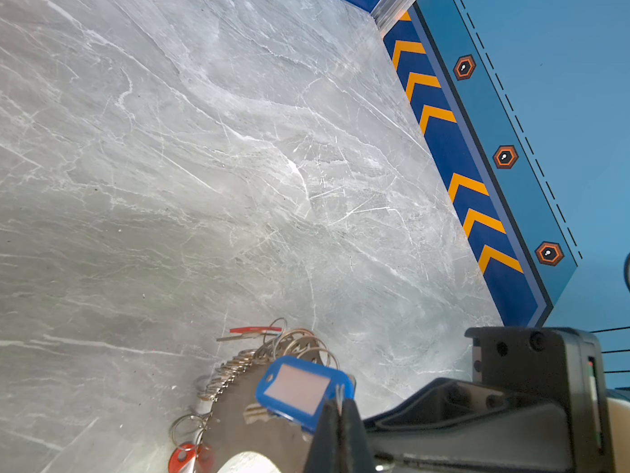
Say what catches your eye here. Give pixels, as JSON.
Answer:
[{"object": "flat grey metal oval keyring", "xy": [237, 423]}, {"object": "thin wire ring", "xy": [332, 351]}, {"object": "rectangular blue plastic key tag", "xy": [303, 390]}]

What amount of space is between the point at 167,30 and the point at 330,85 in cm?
23.5

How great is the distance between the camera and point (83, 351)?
21.8 cm

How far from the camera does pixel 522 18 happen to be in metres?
0.532

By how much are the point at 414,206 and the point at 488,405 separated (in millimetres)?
422

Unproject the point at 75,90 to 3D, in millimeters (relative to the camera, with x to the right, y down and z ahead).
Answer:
(-199, -113, 274)

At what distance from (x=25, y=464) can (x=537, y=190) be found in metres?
0.727

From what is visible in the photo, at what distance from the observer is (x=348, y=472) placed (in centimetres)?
6.4

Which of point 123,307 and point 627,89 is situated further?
point 627,89

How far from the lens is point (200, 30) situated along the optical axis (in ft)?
1.233

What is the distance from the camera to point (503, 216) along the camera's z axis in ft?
1.966

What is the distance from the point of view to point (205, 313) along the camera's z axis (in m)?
0.270

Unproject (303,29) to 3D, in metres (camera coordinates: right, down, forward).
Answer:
(-0.017, -0.314, 0.502)

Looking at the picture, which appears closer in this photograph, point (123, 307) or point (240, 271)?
point (123, 307)

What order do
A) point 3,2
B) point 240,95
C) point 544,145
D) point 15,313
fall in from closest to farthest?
point 15,313
point 3,2
point 240,95
point 544,145

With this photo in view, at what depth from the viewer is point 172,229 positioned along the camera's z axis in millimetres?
278

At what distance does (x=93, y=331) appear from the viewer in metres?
0.225

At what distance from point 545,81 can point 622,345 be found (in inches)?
18.11
